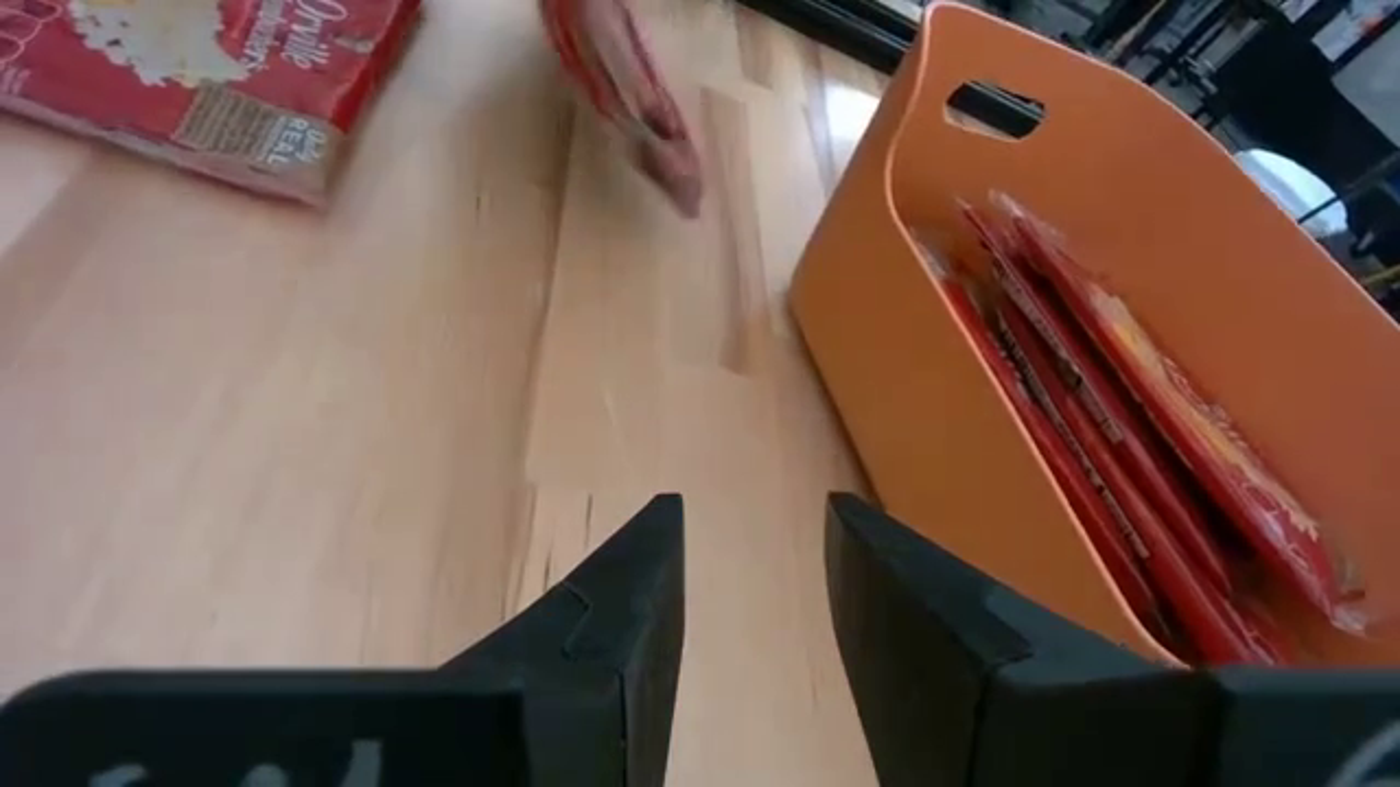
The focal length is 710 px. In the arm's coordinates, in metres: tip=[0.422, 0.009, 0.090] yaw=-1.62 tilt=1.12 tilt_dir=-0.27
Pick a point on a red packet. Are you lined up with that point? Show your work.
Red packet: at (1304, 560)
Spot straight below the gripper: (576, 702)
Offset right in the image ≈ 0.197 m
Offset up in the image ≈ 0.044 m
Image right, in the arm's axes = (cos(yaw), sin(yaw)) = (cos(-1.62), sin(-1.62)) = (-0.049, -0.999)
Image up, in the arm's axes = (-sin(yaw), cos(yaw)) = (0.999, -0.049)
Move = offset right × image right + offset up × image up = 0.197 × (-0.049, -0.999) + 0.044 × (0.999, -0.049) = (0.034, -0.199) m
Goal = tip + move = (0.422, 0.009) + (0.034, -0.199) = (0.456, -0.190) m
Length of the move = √(0.034² + (-0.199)²) = 0.202 m
Lined up (within 0.02 m)? 0.202 ≥ 0.02, so no
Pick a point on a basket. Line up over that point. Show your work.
Basket: at (1272, 326)
Spot straight below the gripper: (576, 702)
Offset right in the image ≈ 0.242 m
Offset up in the image ≈ 0.149 m
Image right, in the arm's axes = (cos(yaw), sin(yaw)) = (cos(-1.62), sin(-1.62)) = (-0.049, -0.999)
Image up, in the arm's axes = (-sin(yaw), cos(yaw)) = (0.999, -0.049)
Move = offset right × image right + offset up × image up = 0.242 × (-0.049, -0.999) + 0.149 × (0.999, -0.049) = (0.137, -0.249) m
Goal = tip + move = (0.422, 0.009) + (0.137, -0.249) = (0.559, -0.240) m
Length of the move = √(0.137² + (-0.249)²) = 0.284 m
Lined up before moving (within 0.02 m)? 0.284 ≥ 0.02, so no
